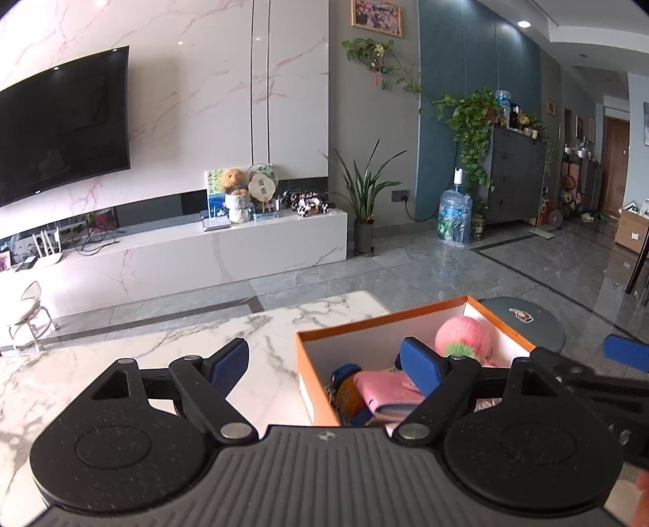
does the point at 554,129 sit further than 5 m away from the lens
No
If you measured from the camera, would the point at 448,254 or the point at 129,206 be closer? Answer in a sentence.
Pretty sure it's the point at 129,206.
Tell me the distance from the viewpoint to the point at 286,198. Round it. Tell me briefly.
Looks like 1.8 m.
